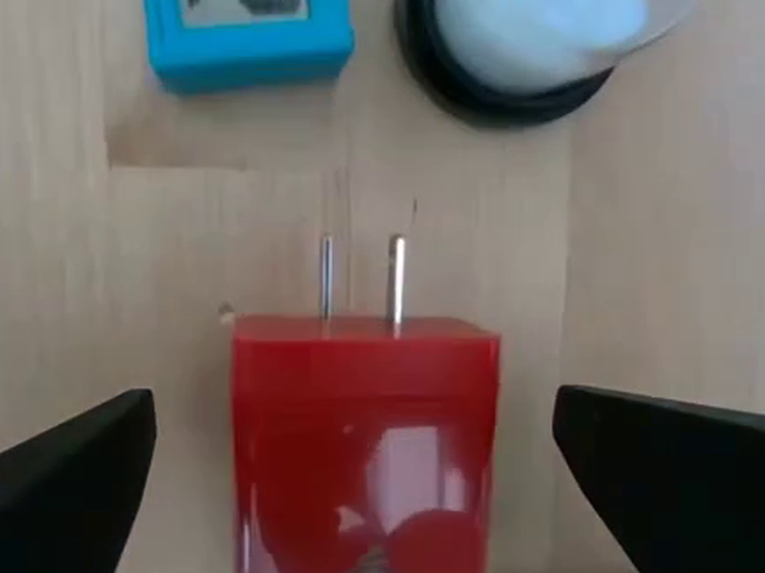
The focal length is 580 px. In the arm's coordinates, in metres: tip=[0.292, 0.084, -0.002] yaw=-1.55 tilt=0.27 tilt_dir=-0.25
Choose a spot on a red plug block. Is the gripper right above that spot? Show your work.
Red plug block: at (364, 470)
Spot straight below the gripper: (363, 413)
Offset right in the image ≈ -0.002 m
Offset up in the image ≈ -0.006 m
Image right, in the arm's axes = (cos(yaw), sin(yaw)) = (cos(-1.55), sin(-1.55)) = (0.021, -1.000)
Image up, in the arm's axes = (-sin(yaw), cos(yaw)) = (1.000, 0.021)
Move = offset right × image right + offset up × image up = -0.002 × (0.021, -1.000) + (-0.006) × (1.000, 0.021) = (-0.006, 0.002) m
Target = tip + move = (0.292, 0.084) + (-0.006, 0.002) = (0.286, 0.086) m
Distance to move = √((-0.006)² + 0.002²) = 0.006 m
Lined up (within 0.02 m)? 0.006 < 0.02, so yes
